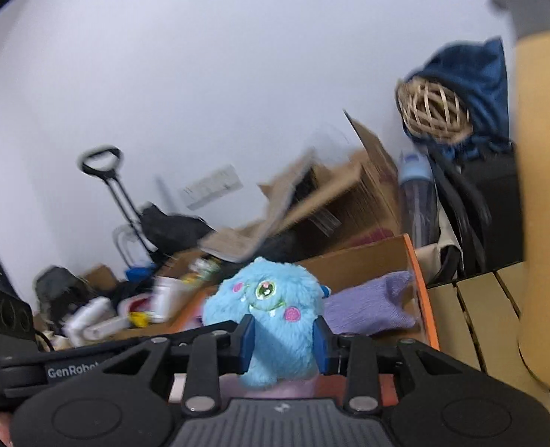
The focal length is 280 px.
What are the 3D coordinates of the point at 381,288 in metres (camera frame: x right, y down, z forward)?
(0.114, 0.068, 0.274)

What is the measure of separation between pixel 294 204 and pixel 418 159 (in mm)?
259

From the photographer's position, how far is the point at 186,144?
969 mm

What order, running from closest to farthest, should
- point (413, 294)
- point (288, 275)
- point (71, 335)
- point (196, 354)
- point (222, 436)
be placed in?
point (222, 436) < point (196, 354) < point (288, 275) < point (413, 294) < point (71, 335)

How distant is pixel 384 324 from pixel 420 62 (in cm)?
77.9

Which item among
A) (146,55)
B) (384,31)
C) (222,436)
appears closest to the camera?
(222,436)

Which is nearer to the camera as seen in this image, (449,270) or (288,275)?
(288,275)

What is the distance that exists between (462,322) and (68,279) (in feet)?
5.841

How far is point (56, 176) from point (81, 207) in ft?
0.931

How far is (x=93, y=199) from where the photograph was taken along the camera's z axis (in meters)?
1.198

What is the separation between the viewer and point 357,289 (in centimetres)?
30.3

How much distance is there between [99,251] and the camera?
1.324m

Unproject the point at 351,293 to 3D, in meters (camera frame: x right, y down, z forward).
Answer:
(0.090, 0.080, 0.307)

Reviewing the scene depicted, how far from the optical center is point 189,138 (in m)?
0.956

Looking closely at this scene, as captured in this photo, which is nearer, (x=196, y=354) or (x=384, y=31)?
(x=196, y=354)

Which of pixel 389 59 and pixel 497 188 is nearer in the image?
pixel 497 188

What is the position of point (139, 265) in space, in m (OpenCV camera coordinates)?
(-0.647, 0.184, 1.206)

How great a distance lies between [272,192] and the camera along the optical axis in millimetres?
640

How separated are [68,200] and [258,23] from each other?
132.2 cm

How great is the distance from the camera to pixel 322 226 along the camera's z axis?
52.6 centimetres

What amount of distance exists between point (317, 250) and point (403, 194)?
0.647ft

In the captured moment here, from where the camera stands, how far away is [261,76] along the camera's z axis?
80.6 centimetres

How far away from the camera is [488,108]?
46.2cm
